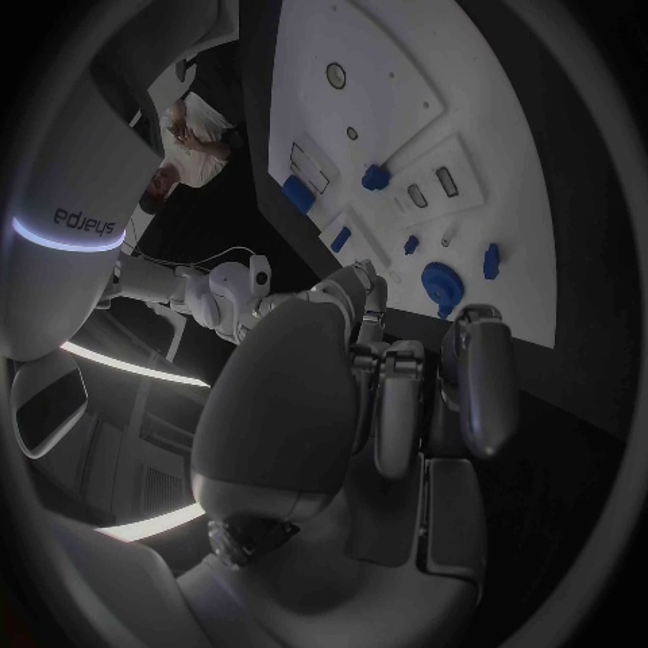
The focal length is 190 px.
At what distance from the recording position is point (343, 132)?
14.8cm

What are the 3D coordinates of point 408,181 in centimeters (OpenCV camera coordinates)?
(7.8, -10.9, 14.3)

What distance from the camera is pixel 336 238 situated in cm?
27.3

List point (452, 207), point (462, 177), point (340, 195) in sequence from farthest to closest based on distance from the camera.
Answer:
point (340, 195)
point (452, 207)
point (462, 177)

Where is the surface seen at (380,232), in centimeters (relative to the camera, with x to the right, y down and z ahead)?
(7.9, -10.8, 24.8)

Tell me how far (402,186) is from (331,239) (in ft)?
0.682

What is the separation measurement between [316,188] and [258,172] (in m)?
0.247

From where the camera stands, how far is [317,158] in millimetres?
197

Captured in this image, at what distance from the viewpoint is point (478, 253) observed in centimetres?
14.1

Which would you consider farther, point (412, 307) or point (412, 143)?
point (412, 307)

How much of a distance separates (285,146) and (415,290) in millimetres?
285

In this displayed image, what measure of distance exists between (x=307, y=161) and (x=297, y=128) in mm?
41

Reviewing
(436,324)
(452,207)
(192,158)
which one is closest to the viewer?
(452,207)

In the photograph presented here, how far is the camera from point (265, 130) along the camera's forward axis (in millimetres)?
233

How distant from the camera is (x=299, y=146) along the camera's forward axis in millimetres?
188

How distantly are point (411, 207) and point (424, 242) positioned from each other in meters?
0.048

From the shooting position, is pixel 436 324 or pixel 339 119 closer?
pixel 339 119

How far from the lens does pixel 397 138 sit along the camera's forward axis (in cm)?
11.6

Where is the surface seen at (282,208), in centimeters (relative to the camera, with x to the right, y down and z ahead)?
(-11.8, -25.3, 45.2)

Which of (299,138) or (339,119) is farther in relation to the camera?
(299,138)

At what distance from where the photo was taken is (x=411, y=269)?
0.255m

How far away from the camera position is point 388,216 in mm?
209

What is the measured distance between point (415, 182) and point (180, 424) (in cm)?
253.8
